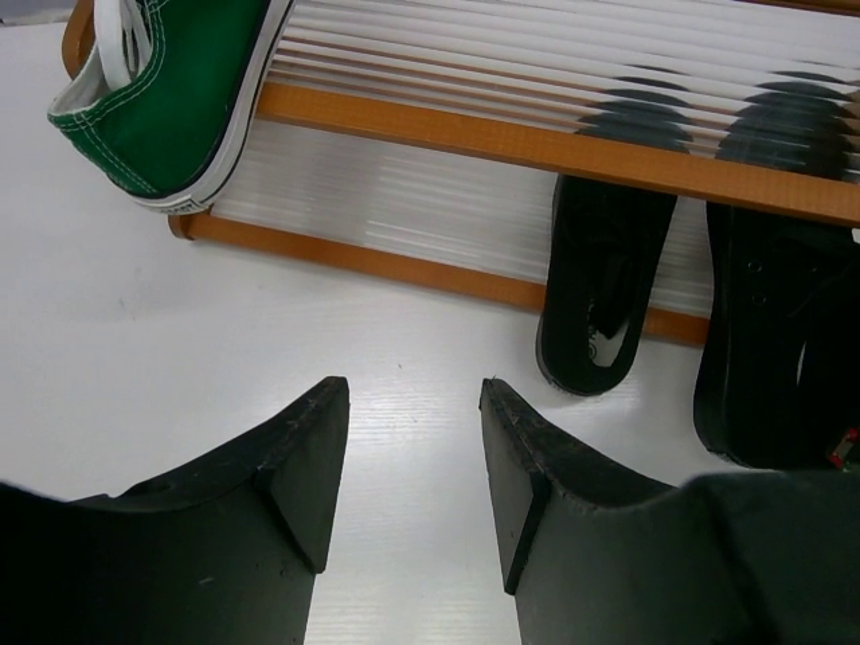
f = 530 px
Left/right direction to push the green sneaker to the plain all-black canvas shoe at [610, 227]: right.
For the plain all-black canvas shoe versus the green sneaker in the camera frame, the vertical direction is down.
